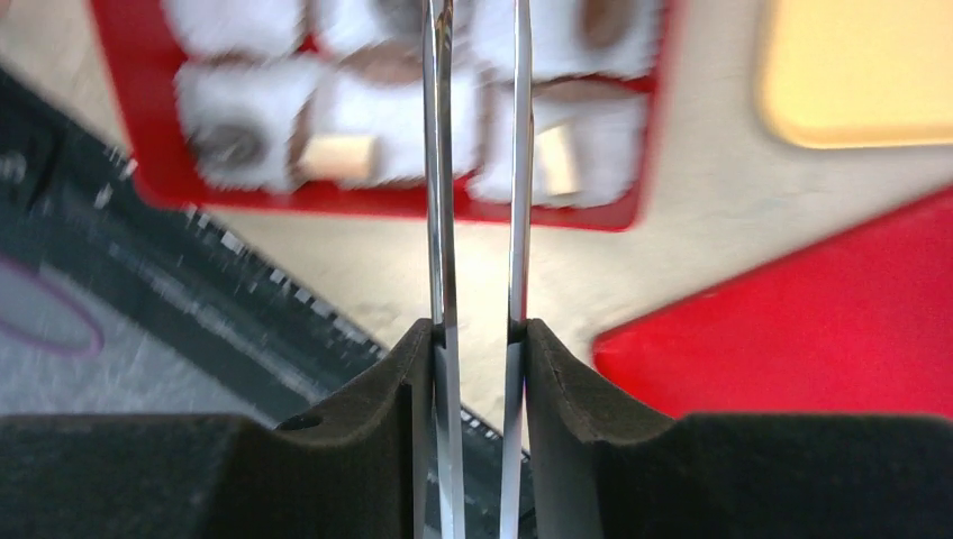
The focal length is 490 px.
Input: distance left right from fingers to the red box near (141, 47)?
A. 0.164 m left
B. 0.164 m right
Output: A. 0.164 m left
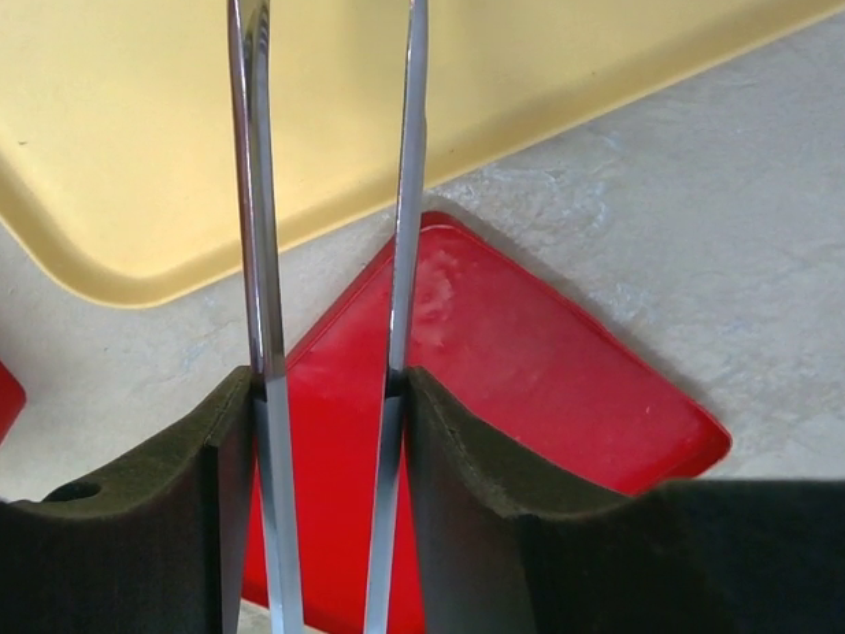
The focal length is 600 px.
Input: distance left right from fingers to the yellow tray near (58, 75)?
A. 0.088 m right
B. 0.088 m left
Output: B. 0.088 m left
